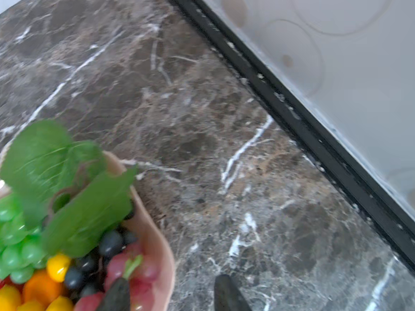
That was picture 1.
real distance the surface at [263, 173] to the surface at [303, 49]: 5.7 in.
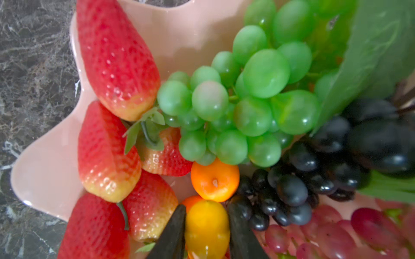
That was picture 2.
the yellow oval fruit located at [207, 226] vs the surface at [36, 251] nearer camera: The yellow oval fruit located at [207, 226].
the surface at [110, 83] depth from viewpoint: 2.6 in.
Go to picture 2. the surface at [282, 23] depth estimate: 2.8 in.
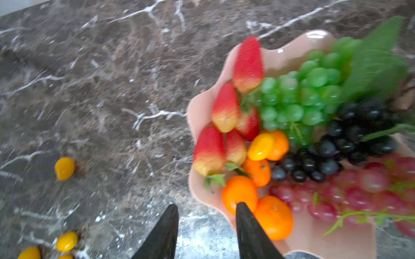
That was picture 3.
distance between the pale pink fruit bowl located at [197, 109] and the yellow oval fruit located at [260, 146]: 3.7 in.
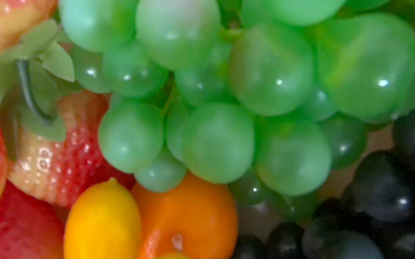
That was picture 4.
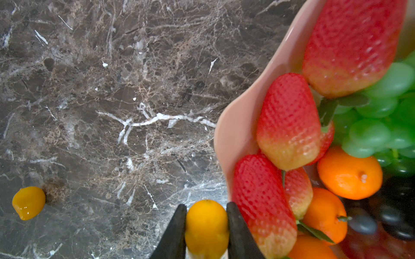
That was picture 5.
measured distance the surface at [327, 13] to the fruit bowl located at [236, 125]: 3.0 in.
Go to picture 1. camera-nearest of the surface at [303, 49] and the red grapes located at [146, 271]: The red grapes located at [146, 271].
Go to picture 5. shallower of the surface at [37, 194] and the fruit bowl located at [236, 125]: The fruit bowl located at [236, 125].
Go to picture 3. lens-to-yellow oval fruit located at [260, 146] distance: 7.2 in.
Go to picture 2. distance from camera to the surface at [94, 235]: 3.4 in.
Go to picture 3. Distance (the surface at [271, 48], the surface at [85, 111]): 15.1 in.
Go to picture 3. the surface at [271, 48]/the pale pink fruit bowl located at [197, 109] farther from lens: The surface at [271, 48].
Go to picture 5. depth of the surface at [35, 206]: 7.6 in.
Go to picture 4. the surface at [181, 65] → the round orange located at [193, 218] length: 2.3 in.
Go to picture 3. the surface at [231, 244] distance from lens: 8.7 in.
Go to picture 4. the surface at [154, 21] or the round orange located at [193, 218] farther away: The round orange located at [193, 218].
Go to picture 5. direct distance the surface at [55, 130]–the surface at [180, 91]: 7.3 in.
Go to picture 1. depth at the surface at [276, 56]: 13.3 in.
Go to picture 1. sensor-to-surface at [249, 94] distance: 11.7 in.
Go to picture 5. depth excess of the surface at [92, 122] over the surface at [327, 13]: 4.4 in.
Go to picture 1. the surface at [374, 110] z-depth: 10.7 in.
